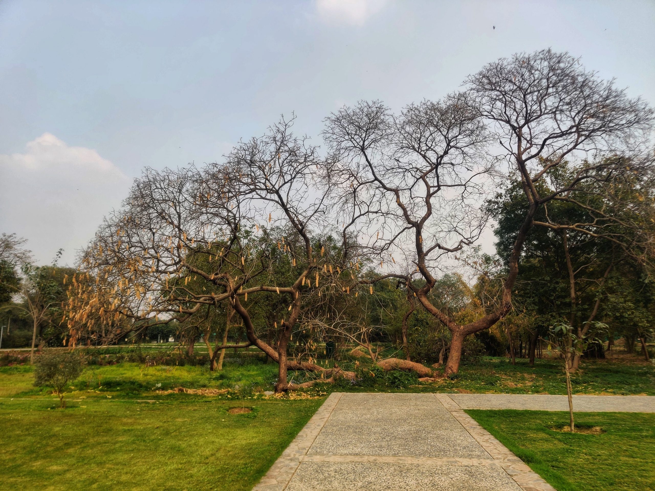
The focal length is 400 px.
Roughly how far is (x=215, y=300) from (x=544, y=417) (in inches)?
305

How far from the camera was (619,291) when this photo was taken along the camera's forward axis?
50.4ft

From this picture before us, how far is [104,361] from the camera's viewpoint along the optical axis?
21.0 meters

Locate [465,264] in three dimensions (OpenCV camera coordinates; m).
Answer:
(5.23, 0.73, 15.08)

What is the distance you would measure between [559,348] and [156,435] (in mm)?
7230

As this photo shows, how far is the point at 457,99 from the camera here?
1453 centimetres

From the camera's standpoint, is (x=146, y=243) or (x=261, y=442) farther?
(x=146, y=243)

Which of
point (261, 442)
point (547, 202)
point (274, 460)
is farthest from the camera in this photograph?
point (547, 202)

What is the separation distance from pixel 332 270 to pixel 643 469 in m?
7.05

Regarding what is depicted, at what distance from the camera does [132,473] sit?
4852 mm

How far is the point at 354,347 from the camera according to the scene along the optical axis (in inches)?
603

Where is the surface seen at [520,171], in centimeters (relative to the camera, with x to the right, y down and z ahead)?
(708, -270, 1463)

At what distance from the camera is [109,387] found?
13.8 metres

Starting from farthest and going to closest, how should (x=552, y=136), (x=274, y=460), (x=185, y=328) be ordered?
(x=552, y=136), (x=185, y=328), (x=274, y=460)

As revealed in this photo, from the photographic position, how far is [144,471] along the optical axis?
16.2 feet

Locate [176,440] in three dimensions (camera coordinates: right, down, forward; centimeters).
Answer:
(-241, 312, 637)

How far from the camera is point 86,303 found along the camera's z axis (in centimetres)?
861

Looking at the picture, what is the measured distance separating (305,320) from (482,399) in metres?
5.28

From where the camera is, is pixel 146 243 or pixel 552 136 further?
pixel 552 136

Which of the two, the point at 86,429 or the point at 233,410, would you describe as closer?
the point at 86,429

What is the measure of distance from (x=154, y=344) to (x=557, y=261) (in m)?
31.8

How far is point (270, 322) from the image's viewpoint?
22.0m

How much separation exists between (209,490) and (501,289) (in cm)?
1358
